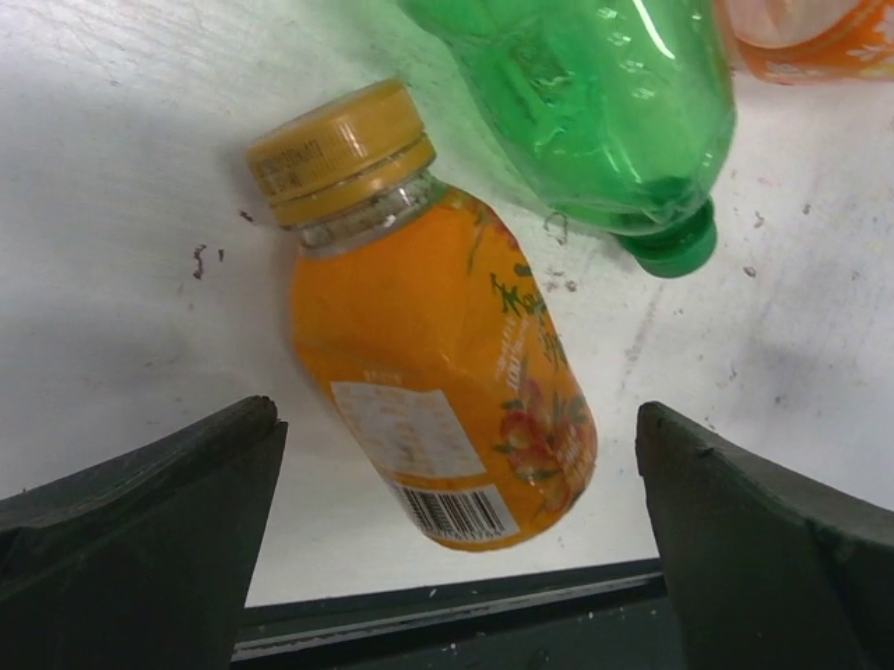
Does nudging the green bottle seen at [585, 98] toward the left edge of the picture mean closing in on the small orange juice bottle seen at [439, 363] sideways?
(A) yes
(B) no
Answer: (A) yes
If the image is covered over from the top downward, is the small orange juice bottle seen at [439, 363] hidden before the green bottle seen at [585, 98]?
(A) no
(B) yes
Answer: (A) no
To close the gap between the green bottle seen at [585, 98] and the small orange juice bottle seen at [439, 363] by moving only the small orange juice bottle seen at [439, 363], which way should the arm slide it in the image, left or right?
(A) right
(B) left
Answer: (A) right
